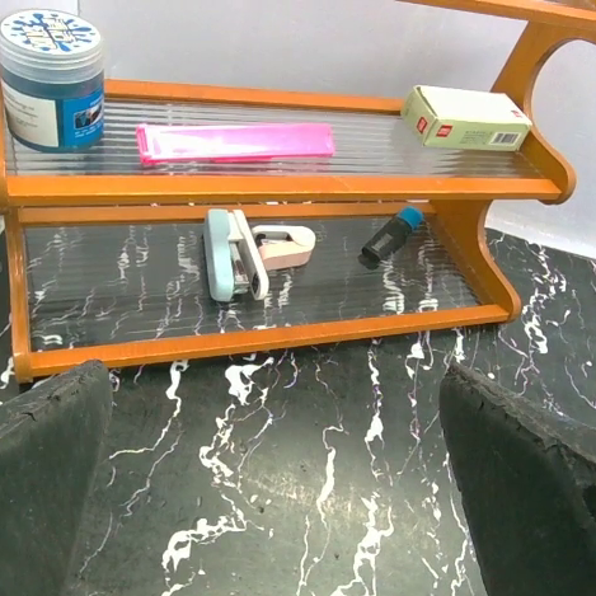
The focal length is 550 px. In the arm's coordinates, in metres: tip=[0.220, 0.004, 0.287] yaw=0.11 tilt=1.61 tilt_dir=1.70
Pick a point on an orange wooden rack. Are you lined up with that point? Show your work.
Orange wooden rack: pixel (261, 191)
Spot straight below the gripper: below the image
Error right in the image ~ 0.015 m
Error up in the image ~ 0.242 m
Image right, in the arm's axes = (cos(yaw), sin(yaw)) = (cos(0.11), sin(0.11)) = (0.994, 0.110)
Image up, in the arm's axes = (-sin(yaw), cos(yaw)) = (-0.110, 0.994)
Move = error right * image right + error up * image up = 0.015 * (0.994, 0.110) + 0.242 * (-0.110, 0.994) = (-0.012, 0.242) m
New position = tip + move = (0.220, 0.004) + (-0.012, 0.242) = (0.208, 0.246) m
Distance to move = sqrt((-0.012)**2 + 0.242**2) = 0.242 m
Lined up (within 0.02 m)? 0.242 >= 0.02, so no
